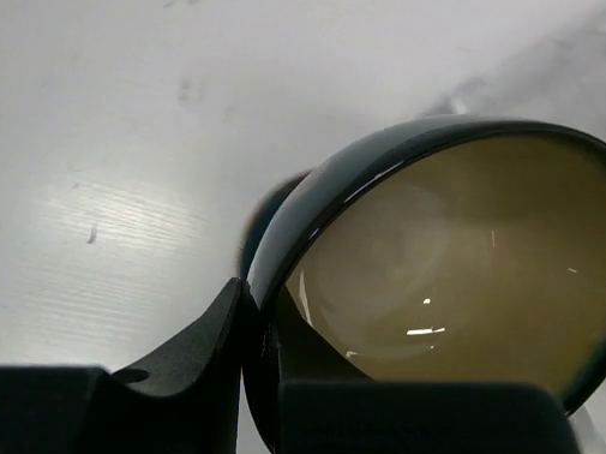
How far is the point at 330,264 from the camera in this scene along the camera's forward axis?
0.164 meters

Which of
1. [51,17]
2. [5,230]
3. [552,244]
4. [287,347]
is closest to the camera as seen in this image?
[287,347]

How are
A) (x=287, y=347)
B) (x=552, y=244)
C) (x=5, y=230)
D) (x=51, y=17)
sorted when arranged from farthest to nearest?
(x=51, y=17) > (x=5, y=230) > (x=552, y=244) > (x=287, y=347)

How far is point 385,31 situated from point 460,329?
1.087 ft

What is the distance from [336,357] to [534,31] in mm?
489

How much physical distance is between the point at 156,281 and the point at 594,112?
44.3 cm

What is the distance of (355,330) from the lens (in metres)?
0.171

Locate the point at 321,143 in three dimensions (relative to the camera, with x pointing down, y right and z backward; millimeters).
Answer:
(-70, 15, -397)

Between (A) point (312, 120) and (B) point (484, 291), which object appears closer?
(B) point (484, 291)

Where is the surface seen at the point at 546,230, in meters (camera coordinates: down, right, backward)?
(0.001, 0.075, -0.149)

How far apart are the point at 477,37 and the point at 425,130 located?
1.292 feet

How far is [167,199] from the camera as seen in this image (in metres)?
0.359

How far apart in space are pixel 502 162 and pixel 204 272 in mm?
265

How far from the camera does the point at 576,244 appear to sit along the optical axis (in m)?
0.147

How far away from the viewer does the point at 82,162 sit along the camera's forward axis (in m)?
0.345

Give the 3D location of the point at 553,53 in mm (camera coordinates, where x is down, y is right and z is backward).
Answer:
(-169, 244, -469)

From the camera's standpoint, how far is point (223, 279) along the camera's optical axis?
0.363m

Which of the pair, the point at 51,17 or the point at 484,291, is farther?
the point at 51,17

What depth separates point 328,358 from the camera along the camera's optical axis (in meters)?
0.085

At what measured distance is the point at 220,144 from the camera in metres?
0.374

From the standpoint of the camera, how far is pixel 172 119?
0.367m
